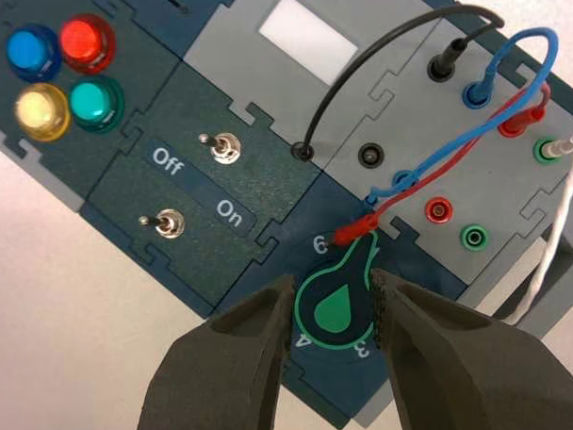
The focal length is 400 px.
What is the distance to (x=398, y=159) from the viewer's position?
0.680 feet

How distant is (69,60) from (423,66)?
0.637ft

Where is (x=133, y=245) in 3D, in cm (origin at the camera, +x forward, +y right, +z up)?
(23.9, -8.9, -1.8)

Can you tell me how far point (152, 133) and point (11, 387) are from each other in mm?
292

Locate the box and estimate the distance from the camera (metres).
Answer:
(197, 158), 0.227 metres

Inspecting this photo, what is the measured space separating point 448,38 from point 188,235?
174 mm

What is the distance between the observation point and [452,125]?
201mm

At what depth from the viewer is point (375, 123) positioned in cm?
20.8

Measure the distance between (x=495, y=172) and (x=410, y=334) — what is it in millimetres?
136

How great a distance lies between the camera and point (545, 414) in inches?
2.67

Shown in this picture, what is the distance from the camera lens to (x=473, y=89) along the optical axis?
0.191 metres

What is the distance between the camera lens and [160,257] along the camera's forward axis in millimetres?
236

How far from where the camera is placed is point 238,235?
0.226 meters

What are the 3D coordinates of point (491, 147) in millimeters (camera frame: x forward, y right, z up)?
(199, 105, 35)

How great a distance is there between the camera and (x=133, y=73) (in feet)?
0.750

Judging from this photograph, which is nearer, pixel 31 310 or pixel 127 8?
pixel 127 8

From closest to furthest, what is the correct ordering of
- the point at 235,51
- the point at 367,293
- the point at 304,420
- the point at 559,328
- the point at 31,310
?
the point at 367,293, the point at 235,51, the point at 559,328, the point at 304,420, the point at 31,310

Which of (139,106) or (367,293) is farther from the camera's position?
(139,106)
